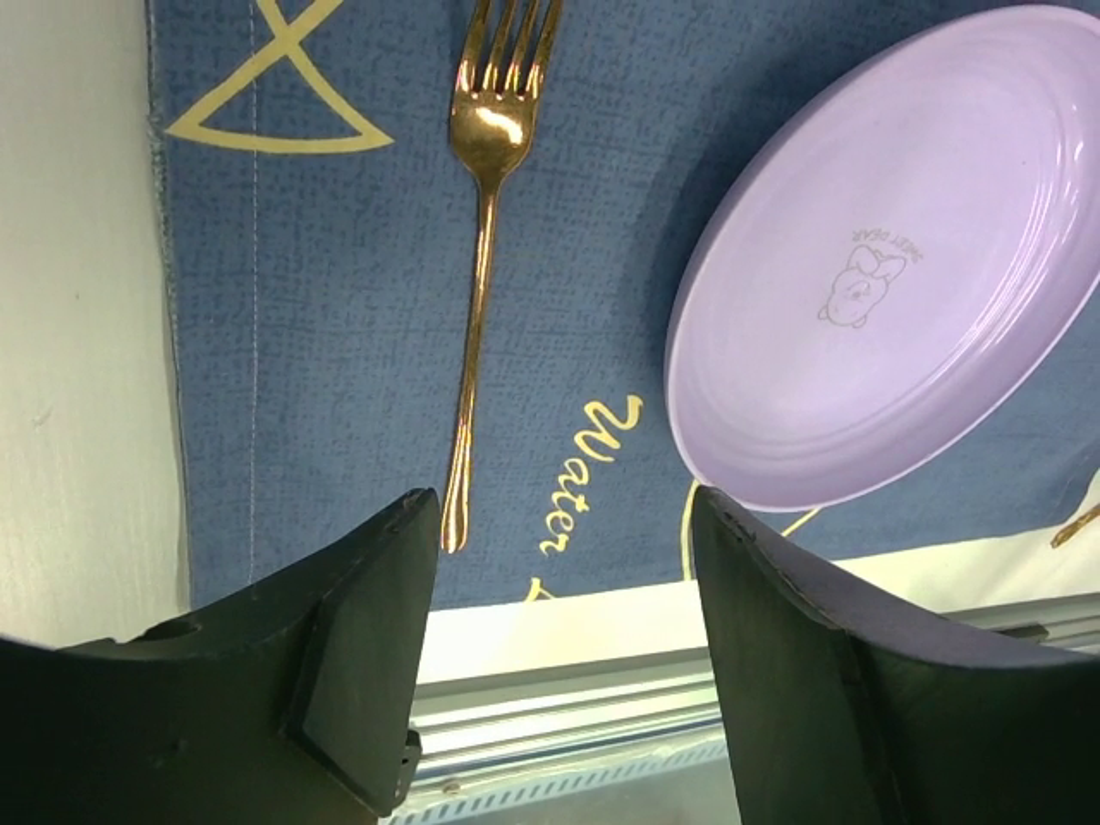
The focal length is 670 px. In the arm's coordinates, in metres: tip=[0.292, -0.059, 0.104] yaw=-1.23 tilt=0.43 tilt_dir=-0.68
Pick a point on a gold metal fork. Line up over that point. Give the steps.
Gold metal fork: at (494, 103)
Going straight down, the gripper lands at: (467, 322)
Gap right in the image: about 0.012 m
Gap up in the image: about 0.065 m
Image right, in the arm's axes = (cos(yaw), sin(yaw)) = (cos(-1.23), sin(-1.23)) = (0.334, -0.942)
Image up, in the arm's axes = (-sin(yaw), cos(yaw)) = (0.942, 0.334)
Move = gap right * image right + gap up * image up = 0.012 * (0.334, -0.942) + 0.065 * (0.942, 0.334) = (0.065, 0.010) m
New position = tip + move = (0.292, -0.059) + (0.065, 0.010) = (0.357, -0.049) m
Distance to move = sqrt(0.065^2 + 0.010^2) = 0.066 m
Lined up already (within 0.02 m)? 0.066 >= 0.02, so no
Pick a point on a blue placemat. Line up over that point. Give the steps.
Blue placemat: at (318, 193)
Going straight down, the gripper lands at: (467, 322)
Gap right in the image: about -0.036 m
Gap up in the image: about 0.047 m
Image right, in the arm's axes = (cos(yaw), sin(yaw)) = (cos(-1.23), sin(-1.23)) = (0.334, -0.942)
Image up, in the arm's axes = (-sin(yaw), cos(yaw)) = (0.942, 0.334)
Move = gap right * image right + gap up * image up = -0.036 * (0.334, -0.942) + 0.047 * (0.942, 0.334) = (0.032, 0.050) m
New position = tip + move = (0.292, -0.059) + (0.032, 0.050) = (0.324, -0.009) m
Distance to move = sqrt(0.032^2 + 0.050^2) = 0.059 m
Lined up already (within 0.02 m)? 0.059 >= 0.02, so no
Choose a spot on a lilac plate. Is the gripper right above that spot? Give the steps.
Lilac plate: at (899, 258)
Going straight down, the gripper lands at: (467, 322)
Gap right in the image: about 0.172 m
Gap up in the image: about -0.007 m, ignoring height (the point only appears above the landing spot because of the viewpoint)
Image right, in the arm's axes = (cos(yaw), sin(yaw)) = (cos(-1.23), sin(-1.23)) = (0.334, -0.942)
Image up, in the arm's axes = (-sin(yaw), cos(yaw)) = (0.942, 0.334)
Move = gap right * image right + gap up * image up = 0.172 * (0.334, -0.942) + (-0.007) * (0.942, 0.334) = (0.051, -0.164) m
New position = tip + move = (0.292, -0.059) + (0.051, -0.164) = (0.343, -0.223) m
Distance to move = sqrt(0.051^2 + (-0.164)^2) = 0.172 m
Lined up (within 0.02 m)? 0.172 >= 0.02, so no
